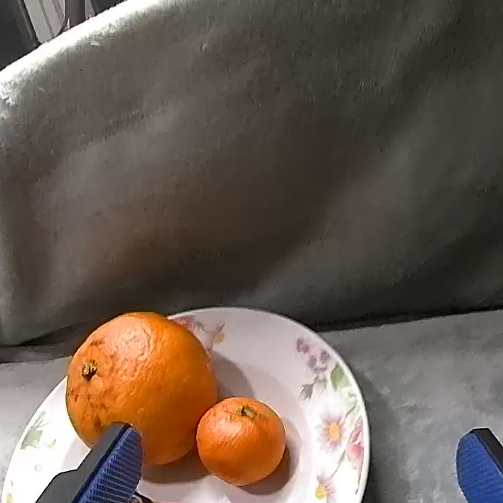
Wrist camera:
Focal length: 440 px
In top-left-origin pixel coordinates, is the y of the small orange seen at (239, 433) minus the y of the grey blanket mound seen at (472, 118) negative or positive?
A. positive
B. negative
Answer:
A
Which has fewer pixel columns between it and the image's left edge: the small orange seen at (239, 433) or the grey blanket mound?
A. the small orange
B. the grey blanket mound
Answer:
A
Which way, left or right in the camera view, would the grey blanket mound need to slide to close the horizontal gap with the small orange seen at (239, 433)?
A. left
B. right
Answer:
A
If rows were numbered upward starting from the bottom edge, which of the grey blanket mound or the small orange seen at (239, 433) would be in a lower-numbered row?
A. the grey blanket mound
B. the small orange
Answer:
B
